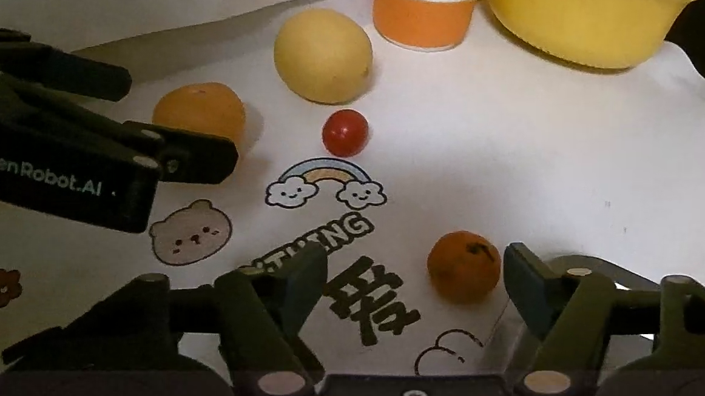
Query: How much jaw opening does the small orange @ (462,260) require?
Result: 30 millimetres
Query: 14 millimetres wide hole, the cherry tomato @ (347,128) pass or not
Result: no
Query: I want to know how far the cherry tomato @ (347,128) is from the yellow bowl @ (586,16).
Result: 201 millimetres
